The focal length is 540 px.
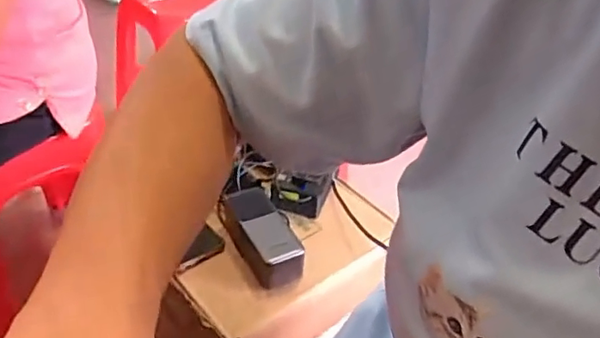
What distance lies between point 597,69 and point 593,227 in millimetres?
63

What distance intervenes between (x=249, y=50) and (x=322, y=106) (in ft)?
0.159

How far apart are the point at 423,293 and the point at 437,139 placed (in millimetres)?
75

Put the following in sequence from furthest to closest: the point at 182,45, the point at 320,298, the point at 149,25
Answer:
1. the point at 149,25
2. the point at 320,298
3. the point at 182,45

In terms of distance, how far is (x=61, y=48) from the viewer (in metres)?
0.806

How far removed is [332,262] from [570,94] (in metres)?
0.507

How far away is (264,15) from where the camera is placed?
289 mm

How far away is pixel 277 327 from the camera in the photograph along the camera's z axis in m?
0.636

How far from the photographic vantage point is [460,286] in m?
0.247

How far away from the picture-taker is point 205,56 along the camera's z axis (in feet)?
0.984

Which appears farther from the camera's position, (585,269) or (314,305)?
(314,305)

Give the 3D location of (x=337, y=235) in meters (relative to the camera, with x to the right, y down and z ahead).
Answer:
(0.051, 0.090, 0.738)

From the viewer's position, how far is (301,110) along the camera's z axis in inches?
11.55

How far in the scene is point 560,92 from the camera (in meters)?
0.217

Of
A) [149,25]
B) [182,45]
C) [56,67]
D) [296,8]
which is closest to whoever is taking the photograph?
[296,8]

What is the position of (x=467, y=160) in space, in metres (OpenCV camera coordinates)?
(0.075, -0.004, 0.243)

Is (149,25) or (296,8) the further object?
(149,25)

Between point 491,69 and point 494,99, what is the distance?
0.042 ft

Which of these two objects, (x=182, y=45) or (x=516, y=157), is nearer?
(x=516, y=157)

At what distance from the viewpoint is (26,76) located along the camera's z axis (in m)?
0.773

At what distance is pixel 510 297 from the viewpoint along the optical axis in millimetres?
235

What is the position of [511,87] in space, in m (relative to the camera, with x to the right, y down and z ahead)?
(0.088, -0.034, 0.226)

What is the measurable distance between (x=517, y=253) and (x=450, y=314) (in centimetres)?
4.4
